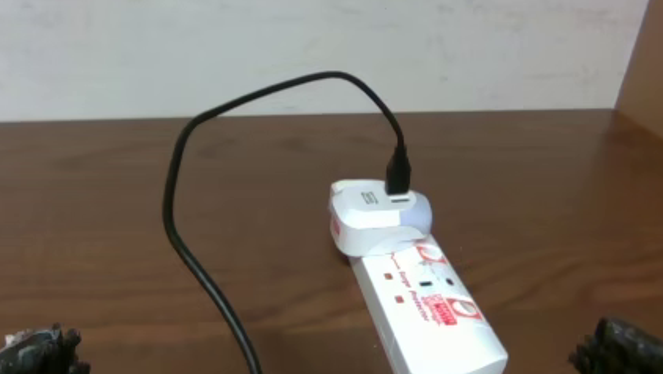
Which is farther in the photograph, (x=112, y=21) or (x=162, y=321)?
(x=112, y=21)

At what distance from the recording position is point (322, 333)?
32.6 cm

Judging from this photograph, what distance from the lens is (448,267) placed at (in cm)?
36.0

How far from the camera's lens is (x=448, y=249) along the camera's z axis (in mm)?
414

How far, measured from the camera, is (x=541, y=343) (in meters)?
0.33

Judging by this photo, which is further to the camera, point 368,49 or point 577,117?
point 577,117

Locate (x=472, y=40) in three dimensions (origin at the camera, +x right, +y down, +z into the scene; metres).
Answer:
(0.174, -0.182, 0.635)

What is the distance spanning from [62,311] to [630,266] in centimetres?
42.4

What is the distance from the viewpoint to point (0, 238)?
39.1cm

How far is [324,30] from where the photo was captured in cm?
59.1

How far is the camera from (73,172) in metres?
0.48

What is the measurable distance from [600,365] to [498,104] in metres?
0.65

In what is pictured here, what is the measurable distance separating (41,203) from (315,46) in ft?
1.10

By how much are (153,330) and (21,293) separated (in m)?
0.10

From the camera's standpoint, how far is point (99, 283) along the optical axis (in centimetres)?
35.4

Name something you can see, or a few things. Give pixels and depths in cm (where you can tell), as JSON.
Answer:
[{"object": "black cable", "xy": [206, 275]}, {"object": "white adapter", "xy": [374, 214], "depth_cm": 34.6}]

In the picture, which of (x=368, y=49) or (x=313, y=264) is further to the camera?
(x=368, y=49)

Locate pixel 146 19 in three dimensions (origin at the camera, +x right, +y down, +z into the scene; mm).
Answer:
(-200, -181, 544)
